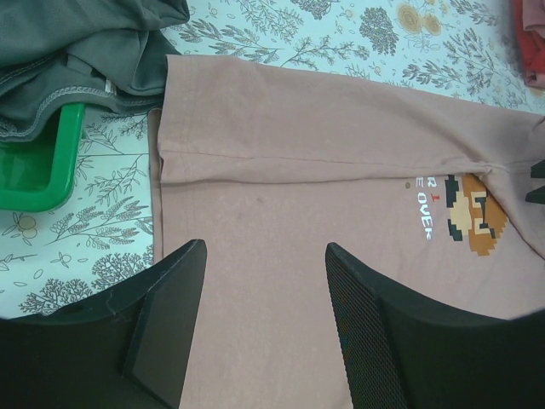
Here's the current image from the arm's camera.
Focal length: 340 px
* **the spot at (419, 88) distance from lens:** 41.3 centimetres
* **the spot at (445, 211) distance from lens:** 39.9 centimetres
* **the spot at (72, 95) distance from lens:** 19.8 centimetres
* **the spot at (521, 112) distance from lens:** 48.4 centimetres
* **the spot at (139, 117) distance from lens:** 27.5 centimetres
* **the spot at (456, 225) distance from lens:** 40.4 centimetres
